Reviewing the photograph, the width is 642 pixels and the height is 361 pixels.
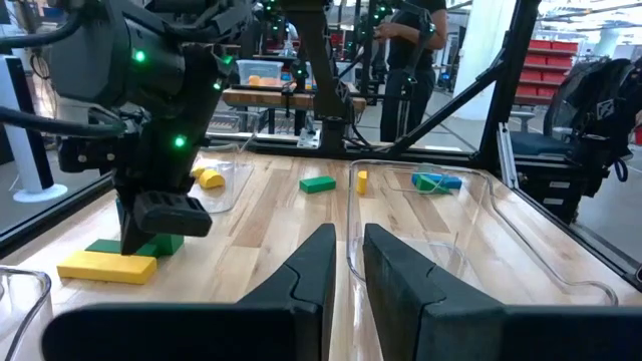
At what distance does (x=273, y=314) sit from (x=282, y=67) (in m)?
2.091

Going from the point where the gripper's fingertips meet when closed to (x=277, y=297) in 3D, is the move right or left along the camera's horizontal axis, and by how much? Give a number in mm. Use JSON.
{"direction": "left", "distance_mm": 19}

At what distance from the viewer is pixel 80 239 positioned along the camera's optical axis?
391 mm

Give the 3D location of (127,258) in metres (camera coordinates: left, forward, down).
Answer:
(0.209, 0.344, 0.080)

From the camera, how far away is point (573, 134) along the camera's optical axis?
2.547ft

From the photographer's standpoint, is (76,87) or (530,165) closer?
(76,87)

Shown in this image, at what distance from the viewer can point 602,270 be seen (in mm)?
403

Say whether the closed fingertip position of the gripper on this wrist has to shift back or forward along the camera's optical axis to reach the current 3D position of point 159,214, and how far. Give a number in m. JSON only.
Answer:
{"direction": "forward", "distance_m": 0.139}

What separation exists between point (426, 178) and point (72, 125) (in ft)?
1.781

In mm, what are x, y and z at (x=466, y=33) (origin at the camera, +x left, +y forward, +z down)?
(-1979, 4441, -2062)

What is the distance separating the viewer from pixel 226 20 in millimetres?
271

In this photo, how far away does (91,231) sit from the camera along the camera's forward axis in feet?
1.342

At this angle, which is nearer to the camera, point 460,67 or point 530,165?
point 530,165

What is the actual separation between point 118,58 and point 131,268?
215 mm

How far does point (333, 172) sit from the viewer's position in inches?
26.10

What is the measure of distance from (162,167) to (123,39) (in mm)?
115

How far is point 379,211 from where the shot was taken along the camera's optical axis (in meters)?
0.521

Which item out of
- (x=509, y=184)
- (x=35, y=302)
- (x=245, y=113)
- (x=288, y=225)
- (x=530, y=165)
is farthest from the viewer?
(x=245, y=113)

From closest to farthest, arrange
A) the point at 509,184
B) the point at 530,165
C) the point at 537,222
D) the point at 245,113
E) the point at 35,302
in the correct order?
the point at 35,302
the point at 537,222
the point at 509,184
the point at 530,165
the point at 245,113

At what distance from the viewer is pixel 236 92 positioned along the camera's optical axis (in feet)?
5.547

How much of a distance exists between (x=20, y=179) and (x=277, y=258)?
2.867 m

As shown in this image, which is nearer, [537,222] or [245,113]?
[537,222]

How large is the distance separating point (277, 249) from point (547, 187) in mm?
684

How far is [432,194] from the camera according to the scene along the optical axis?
0.594 m

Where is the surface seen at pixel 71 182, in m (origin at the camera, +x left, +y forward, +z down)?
(1.921, 2.454, -0.009)

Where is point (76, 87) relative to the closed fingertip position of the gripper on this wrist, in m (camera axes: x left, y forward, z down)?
(0.176, 0.106, -0.083)

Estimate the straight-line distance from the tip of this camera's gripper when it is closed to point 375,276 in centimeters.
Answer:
2.2
